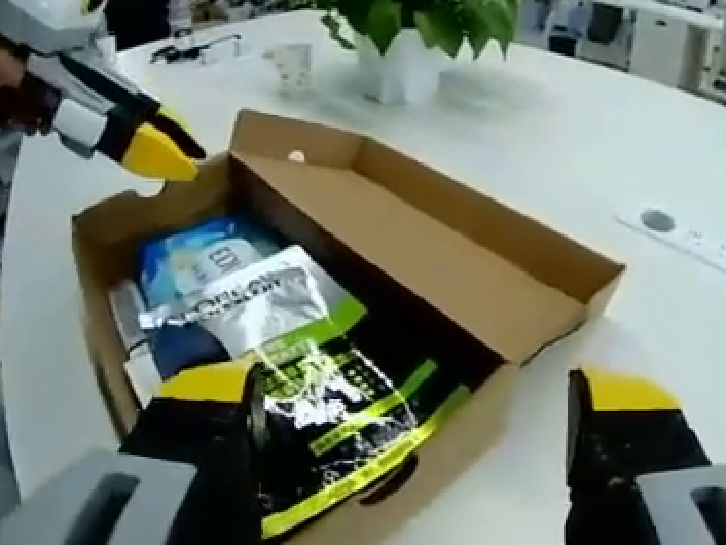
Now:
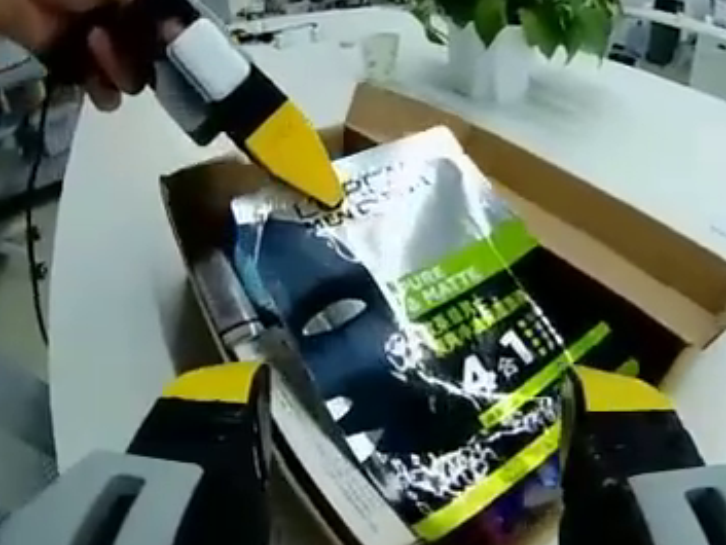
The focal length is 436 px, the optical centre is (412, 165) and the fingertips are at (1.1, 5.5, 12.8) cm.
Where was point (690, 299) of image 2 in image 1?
[571, 298]
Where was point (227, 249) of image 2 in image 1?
[135, 277]
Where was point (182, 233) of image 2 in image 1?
[92, 266]
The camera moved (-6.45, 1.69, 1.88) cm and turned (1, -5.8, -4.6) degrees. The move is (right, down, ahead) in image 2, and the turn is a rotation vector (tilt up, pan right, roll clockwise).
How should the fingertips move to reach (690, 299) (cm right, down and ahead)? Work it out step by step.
Match in image 1: (571, 298)
Lens distortion: too large to triangulate
Estimated depth ≈ 26.6 cm
Right of the camera ≈ 20.7 cm
Down from the camera ≈ 10.0 cm
Offset = (right, down, depth) - fingertips = (20.7, 10.0, 26.6) - (1.1, 5.5, 12.8) = (19.6, 4.5, 13.8) cm
Between the fingers? no
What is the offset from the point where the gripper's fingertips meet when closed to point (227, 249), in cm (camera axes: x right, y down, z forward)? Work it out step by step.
Match in image 1: (135, 277)
Lens distortion: too large to triangulate
Estimated depth ≈ 29.1 cm
Right of the camera ≈ -13.4 cm
Down from the camera ≈ 6.1 cm
Offset = (right, down, depth) - fingertips = (-13.4, 6.1, 29.1) - (1.1, 5.5, 12.8) = (-14.5, 0.6, 16.3) cm
Between the fingers? no
